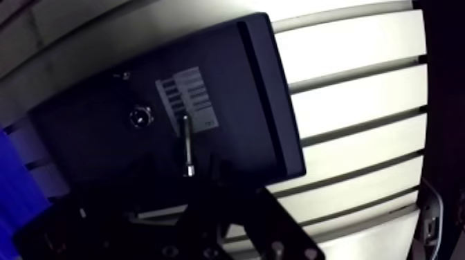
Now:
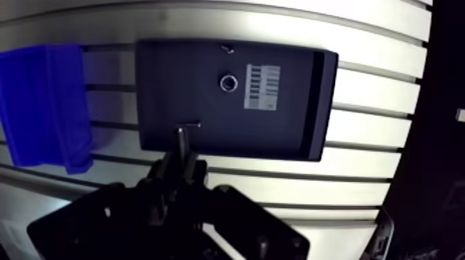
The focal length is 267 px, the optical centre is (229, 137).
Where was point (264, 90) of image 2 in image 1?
[192, 105]
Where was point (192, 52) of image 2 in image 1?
[90, 95]
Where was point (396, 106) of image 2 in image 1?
[397, 52]
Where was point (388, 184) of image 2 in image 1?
[420, 158]
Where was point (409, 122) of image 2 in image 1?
[423, 66]
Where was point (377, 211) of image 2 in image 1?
[416, 191]
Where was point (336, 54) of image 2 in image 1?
[265, 16]
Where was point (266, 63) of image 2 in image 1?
[177, 70]
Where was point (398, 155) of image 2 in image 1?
[423, 115]
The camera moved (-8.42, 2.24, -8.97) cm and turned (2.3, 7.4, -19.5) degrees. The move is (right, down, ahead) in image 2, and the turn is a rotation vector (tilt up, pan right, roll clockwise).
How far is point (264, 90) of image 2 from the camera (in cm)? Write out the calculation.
Same point in image 1: (192, 105)
Lens distortion: small
Corrected for the turn = (192, 105) rotated by (-2.3, -7.4, 19.5) degrees = (168, 98)
Shift in x = 168 - 264 = -96 px
Pixels from centre = 168 - 229 = -61 px
Depth = (focal length * move right - pixels from centre * move ahead) / shift = (267 * (-8.42) - (-61) * (-8.97)) / (-96) = (-2248.14 - 547.17) / (-96) = -2795.31 / (-96) = 29.1 cm
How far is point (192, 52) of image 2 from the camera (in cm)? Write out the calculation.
Same point in image 1: (90, 95)
Lens distortion: too large to triangulate
Depth by eye ≈ 27.4 cm
